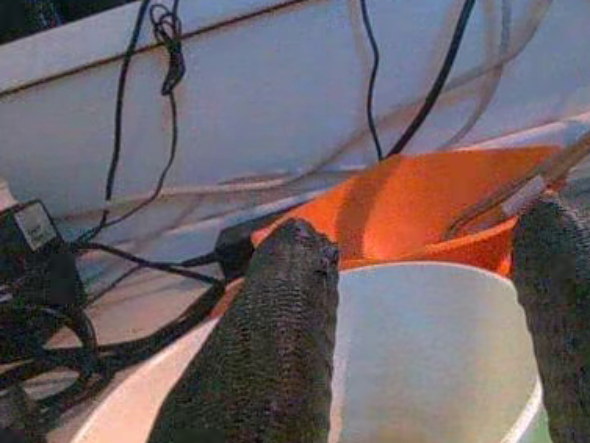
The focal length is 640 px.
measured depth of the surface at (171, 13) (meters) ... 0.514
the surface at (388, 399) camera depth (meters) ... 0.256
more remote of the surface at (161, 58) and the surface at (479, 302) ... surface at (161, 58)
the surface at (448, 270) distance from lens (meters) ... 0.245
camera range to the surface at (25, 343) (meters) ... 0.493
